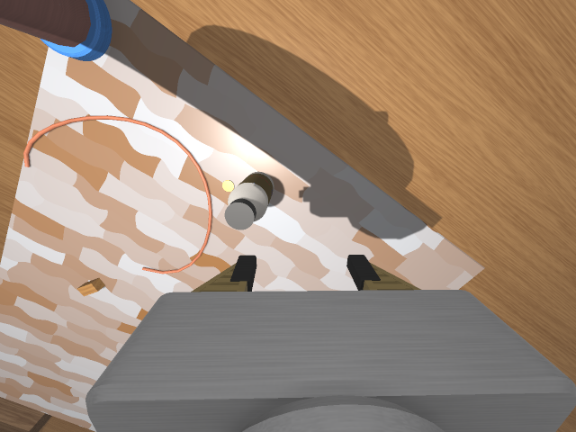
- Range to the block at x=91, y=287?
A) 0.136 m
B) 0.233 m
C) 0.686 m
D) 0.400 m
- D
- How far away does the bottle at x=249, y=201 sit from the point where this was shot?
A) 0.106 m
B) 0.230 m
- B
- Report the depth value at the coin at x=228, y=185.
A) 0.495 m
B) 0.232 m
C) 0.339 m
D) 0.158 m
- C
- Estimate depth: the spot at x=547, y=302.
A) 1.138 m
B) 2.036 m
- A
- Depth comparison between the spot at x=572, y=373 and the spot at x=568, y=277: which is farther?
A) the spot at x=568, y=277
B) the spot at x=572, y=373
- B
